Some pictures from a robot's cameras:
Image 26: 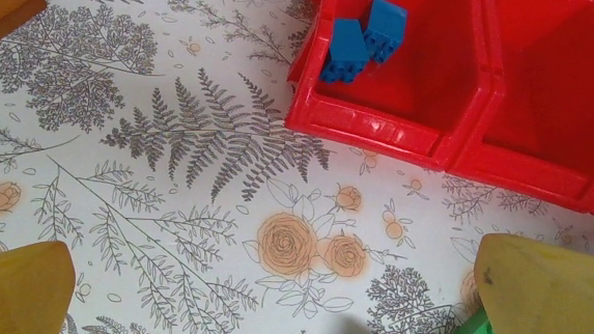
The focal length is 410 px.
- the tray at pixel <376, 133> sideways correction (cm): right 7.3
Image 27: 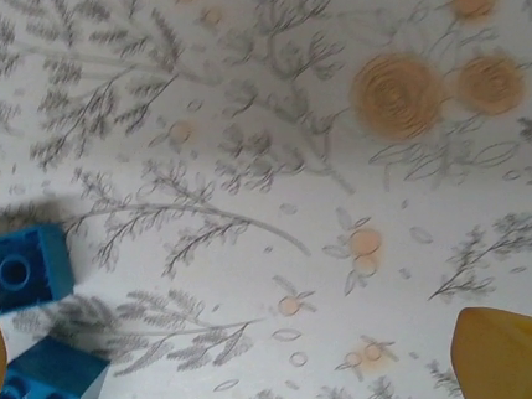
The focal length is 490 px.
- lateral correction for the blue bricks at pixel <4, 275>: left
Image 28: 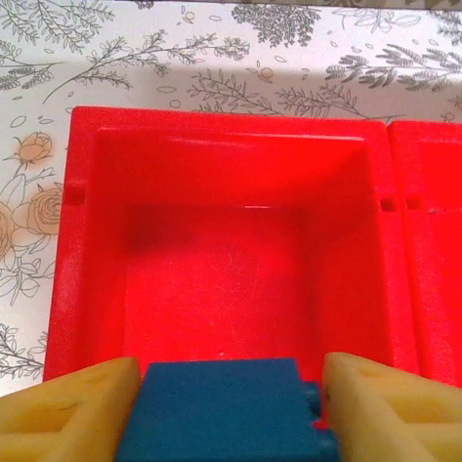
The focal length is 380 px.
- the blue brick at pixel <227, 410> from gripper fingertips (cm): 1.5
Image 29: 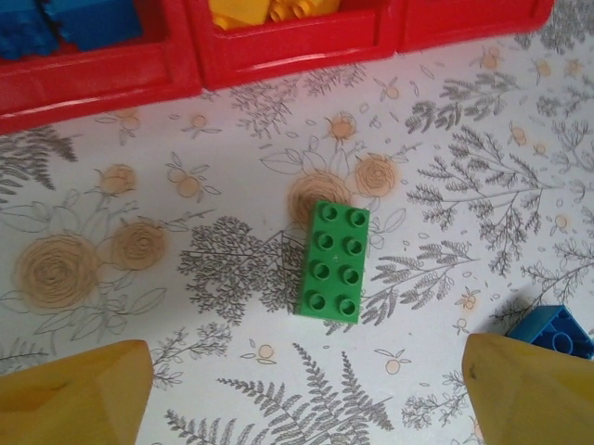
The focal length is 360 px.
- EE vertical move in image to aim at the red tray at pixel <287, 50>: up
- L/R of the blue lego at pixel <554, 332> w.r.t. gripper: right
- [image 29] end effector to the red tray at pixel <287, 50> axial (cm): 15.3
